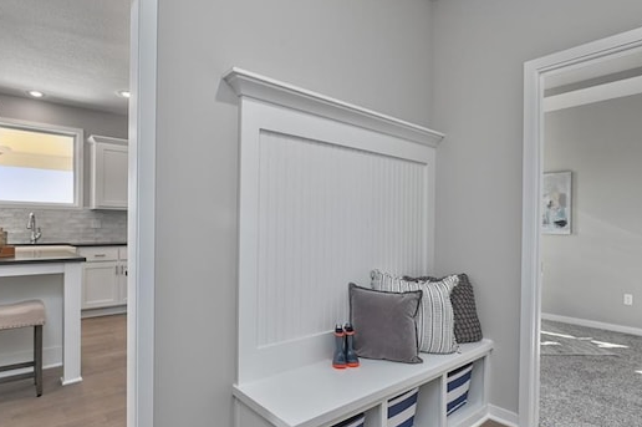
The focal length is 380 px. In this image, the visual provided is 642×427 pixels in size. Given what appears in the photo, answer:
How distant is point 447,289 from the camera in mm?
2233

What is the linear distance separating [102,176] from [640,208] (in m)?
6.54

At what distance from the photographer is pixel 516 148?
238 centimetres

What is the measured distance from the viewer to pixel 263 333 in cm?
177

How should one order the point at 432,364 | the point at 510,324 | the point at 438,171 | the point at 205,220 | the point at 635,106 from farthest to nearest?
the point at 635,106, the point at 438,171, the point at 510,324, the point at 432,364, the point at 205,220

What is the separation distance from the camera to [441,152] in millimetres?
2783

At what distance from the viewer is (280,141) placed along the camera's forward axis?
6.11 ft

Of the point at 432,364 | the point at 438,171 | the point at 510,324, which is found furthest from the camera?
the point at 438,171

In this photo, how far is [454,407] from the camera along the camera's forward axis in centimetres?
226

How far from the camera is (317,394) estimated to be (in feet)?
5.26

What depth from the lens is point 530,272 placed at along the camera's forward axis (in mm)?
2268

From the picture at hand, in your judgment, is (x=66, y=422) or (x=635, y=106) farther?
(x=635, y=106)

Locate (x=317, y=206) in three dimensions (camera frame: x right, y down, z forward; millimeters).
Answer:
(-20, -38, 2037)

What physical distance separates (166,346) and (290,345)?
61cm

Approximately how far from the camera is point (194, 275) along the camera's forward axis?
5.13 feet

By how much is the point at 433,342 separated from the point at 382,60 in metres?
1.73

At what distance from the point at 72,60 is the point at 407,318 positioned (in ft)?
12.7

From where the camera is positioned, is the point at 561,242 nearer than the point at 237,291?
No

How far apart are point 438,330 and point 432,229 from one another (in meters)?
0.85

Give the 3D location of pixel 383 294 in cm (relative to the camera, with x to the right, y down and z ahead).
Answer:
(33, 43, 205)

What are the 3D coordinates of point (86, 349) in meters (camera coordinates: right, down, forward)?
(-2.23, 1.29, 3.48)

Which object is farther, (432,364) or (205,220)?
(432,364)

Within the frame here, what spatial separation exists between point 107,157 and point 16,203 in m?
1.20
